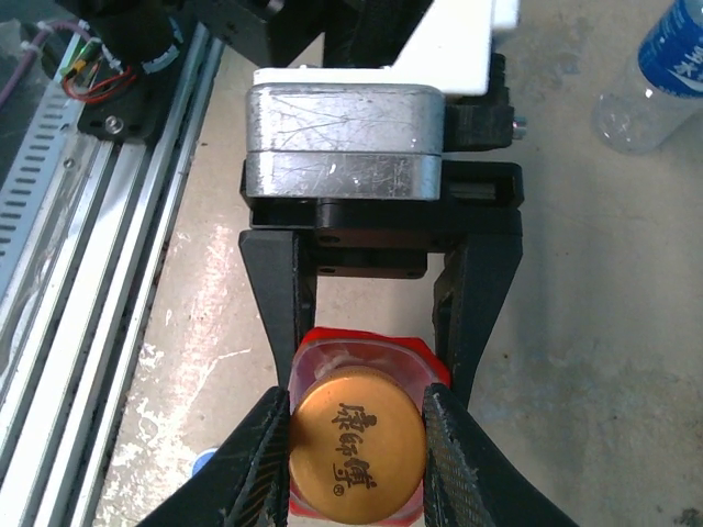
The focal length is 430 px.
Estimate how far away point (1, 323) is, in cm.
32.1
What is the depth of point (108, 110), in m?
0.373
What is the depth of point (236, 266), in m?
0.334
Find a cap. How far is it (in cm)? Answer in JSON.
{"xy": [357, 428], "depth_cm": 8.3}
